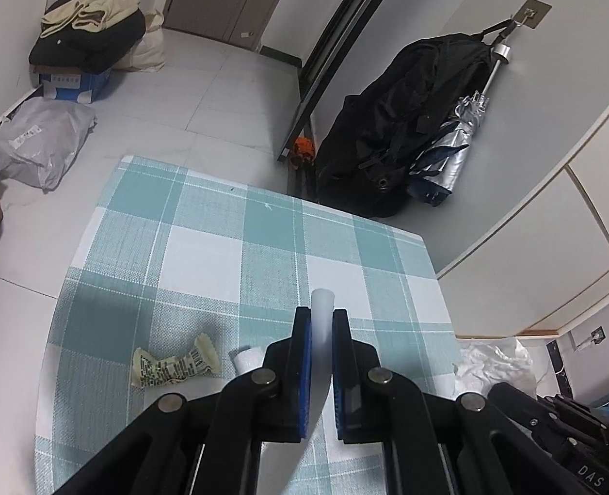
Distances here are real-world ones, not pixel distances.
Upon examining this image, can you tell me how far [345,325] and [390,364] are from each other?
8.50 inches

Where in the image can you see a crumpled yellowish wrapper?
(172, 363)

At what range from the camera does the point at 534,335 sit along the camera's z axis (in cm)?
106.7

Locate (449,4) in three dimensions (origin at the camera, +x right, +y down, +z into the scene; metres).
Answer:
(0.378, -0.654, 0.530)

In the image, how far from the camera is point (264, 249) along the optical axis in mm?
306

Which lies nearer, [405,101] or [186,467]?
[186,467]

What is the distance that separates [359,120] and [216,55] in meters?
1.67

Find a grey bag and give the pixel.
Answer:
(29, 142)

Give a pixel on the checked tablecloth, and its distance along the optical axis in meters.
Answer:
(203,254), 0.270 meters

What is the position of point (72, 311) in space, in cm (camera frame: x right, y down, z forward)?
(-18.4, 5.0, 18.0)

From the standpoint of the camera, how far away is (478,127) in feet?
1.38

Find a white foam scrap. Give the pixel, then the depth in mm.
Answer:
(245, 359), 212 mm

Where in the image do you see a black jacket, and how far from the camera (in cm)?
(397, 128), 46.1 cm

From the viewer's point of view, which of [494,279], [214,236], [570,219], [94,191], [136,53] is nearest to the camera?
[214,236]

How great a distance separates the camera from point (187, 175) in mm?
317

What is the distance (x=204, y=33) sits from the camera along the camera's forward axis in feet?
5.90

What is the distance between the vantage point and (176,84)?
120.9 cm

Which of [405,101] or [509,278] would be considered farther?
[509,278]

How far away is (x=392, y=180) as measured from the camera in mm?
499

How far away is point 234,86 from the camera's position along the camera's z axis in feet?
4.67

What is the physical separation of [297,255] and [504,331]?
961mm

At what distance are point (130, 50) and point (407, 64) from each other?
123.9cm

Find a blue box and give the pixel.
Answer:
(77,74)
